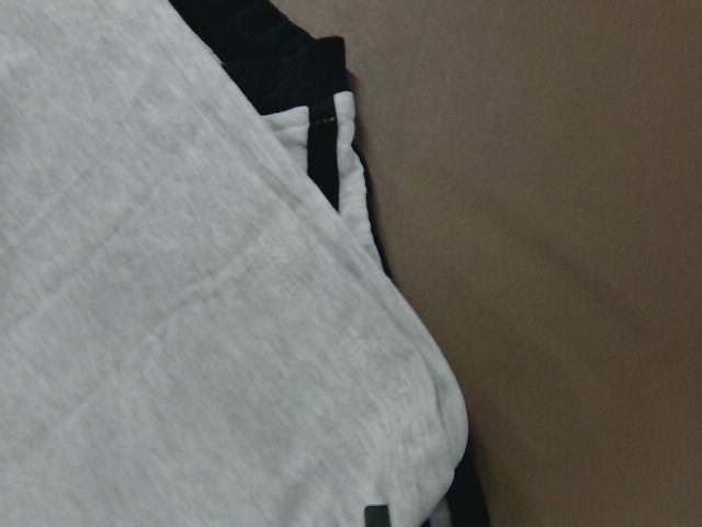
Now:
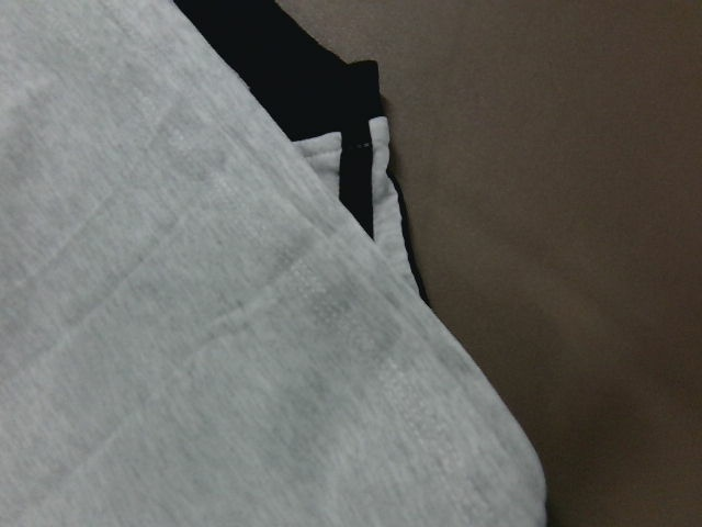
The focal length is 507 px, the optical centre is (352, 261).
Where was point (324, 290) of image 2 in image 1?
[288, 260]
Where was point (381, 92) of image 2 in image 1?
[348, 68]
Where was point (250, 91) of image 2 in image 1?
[222, 66]
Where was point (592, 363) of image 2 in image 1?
[545, 333]
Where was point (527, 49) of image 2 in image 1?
[492, 27]
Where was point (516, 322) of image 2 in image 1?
[473, 293]
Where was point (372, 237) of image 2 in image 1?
[337, 209]
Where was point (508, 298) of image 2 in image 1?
[466, 269]
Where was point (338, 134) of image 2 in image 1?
[306, 108]
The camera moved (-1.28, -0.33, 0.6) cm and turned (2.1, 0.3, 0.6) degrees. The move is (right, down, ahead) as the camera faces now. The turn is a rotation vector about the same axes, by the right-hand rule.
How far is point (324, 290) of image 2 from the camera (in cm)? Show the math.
In image 1: (288, 260)
Lens distortion: small
Without the rotation = (288, 260) rotated by (-2.1, -0.3, -0.6) degrees = (285, 279)
Disparity in x = 285 - 324 = -39 px
Pixels from centre = 285 - 352 = -67 px
Depth = (focal length * move right - pixels from centre * move ahead) / disparity = (507 * (-1.28) - (-67) * 0.6) / (-39) = (-648.96 - (-40.2)) / (-39) = -608.76 / (-39) = 15.6 cm
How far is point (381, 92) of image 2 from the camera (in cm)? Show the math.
In image 1: (348, 68)
Lens distortion: small
Without the rotation = (348, 68) rotated by (-2.1, -0.3, -0.6) degrees = (344, 89)
Disparity in x = 344 - 381 = -37 px
Pixels from centre = 344 - 352 = -8 px
Depth = (focal length * move right - pixels from centre * move ahead) / disparity = (507 * (-1.28) - (-8) * 0.6) / (-37) = (-648.96 - (-4.8)) / (-37) = -644.16 / (-37) = 17.4 cm
